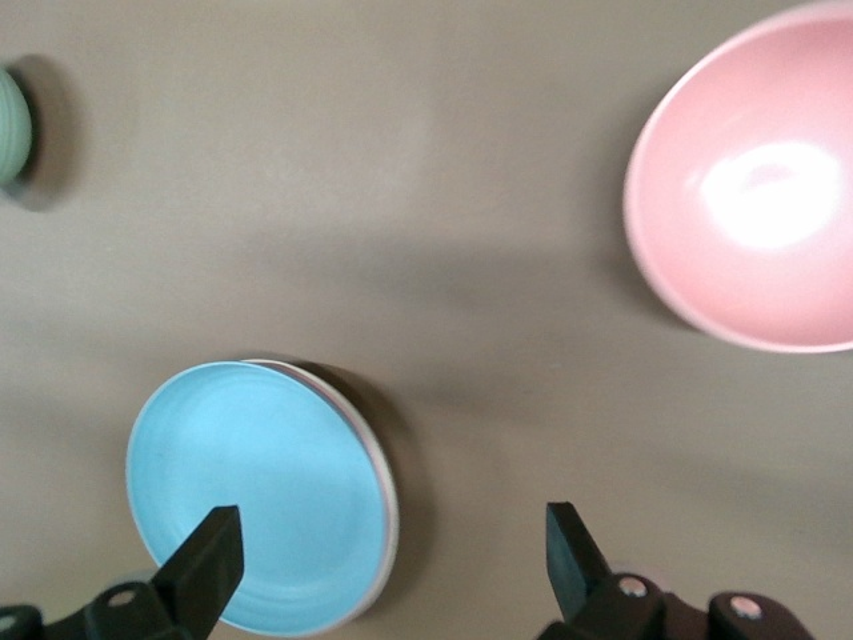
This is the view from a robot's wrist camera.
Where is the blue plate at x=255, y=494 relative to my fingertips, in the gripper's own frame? left: 115 mm, down: 90 mm and forward: 204 mm
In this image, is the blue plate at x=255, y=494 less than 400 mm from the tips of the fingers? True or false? true
